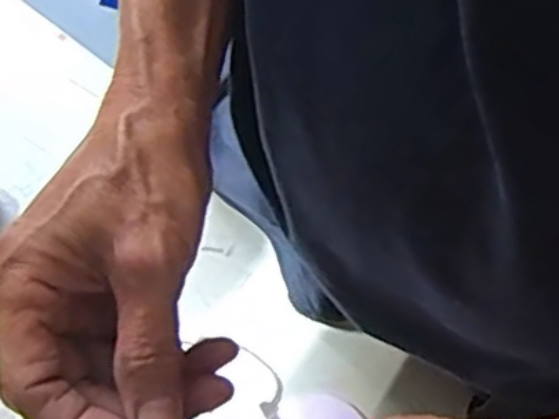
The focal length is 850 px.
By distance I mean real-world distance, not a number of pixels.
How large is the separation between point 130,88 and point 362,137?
8.8cm

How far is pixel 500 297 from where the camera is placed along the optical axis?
308 mm

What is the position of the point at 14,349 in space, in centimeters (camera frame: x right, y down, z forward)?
(-9.0, 4.8, 28.2)

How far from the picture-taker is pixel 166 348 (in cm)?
29.4

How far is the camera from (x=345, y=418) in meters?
0.47

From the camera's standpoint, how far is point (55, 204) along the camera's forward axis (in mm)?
295

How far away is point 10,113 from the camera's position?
53.8cm

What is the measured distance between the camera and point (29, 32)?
55.5cm

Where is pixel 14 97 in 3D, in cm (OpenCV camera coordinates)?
(-16.8, -7.0, 54.1)

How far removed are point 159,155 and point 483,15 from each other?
12.1 centimetres

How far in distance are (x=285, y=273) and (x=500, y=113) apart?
0.25 meters

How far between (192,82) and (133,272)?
80 mm

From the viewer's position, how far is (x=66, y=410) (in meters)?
0.28

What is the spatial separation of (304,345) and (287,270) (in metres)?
0.04

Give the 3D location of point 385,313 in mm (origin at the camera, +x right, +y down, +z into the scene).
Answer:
(46, 47, 374)

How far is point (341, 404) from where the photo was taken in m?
0.47

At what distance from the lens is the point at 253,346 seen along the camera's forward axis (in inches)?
19.19

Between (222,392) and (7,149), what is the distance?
279 millimetres
